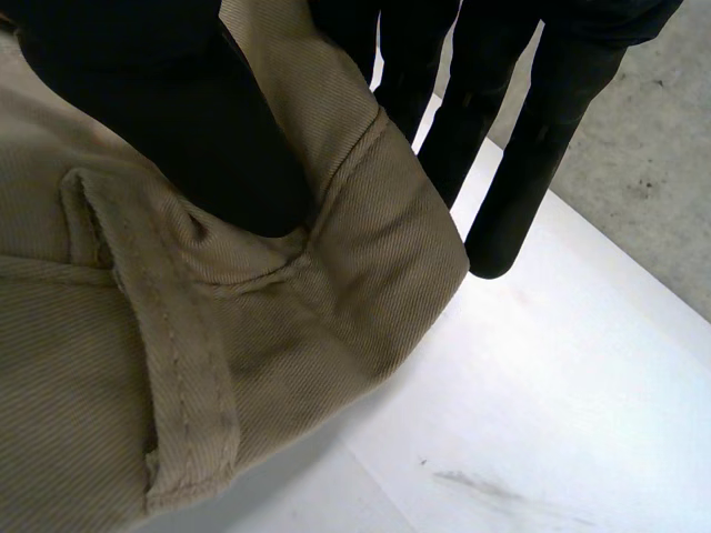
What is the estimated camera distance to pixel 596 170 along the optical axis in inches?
22.19

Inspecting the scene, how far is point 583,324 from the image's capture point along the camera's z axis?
0.328 metres

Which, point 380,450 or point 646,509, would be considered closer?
point 380,450

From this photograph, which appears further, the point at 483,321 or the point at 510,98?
the point at 510,98

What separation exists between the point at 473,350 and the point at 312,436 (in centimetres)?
11.2

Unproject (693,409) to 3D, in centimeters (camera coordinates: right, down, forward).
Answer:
(25.1, 10.8, 31.8)

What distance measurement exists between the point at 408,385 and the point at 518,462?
0.060 metres

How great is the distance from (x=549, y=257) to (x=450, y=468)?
281mm

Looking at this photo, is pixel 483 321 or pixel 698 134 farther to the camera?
pixel 698 134

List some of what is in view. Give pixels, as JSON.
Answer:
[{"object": "garment", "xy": [223, 356]}]

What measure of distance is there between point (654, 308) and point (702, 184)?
173mm

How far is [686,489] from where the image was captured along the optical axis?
0.237 metres

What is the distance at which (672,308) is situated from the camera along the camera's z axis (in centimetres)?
48.7

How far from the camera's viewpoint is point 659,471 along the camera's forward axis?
238 mm

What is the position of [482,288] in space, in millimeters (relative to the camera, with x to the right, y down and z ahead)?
(83, 16, 279)

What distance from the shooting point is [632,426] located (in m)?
0.257

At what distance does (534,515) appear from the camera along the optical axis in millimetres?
173

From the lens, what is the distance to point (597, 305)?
37.2cm
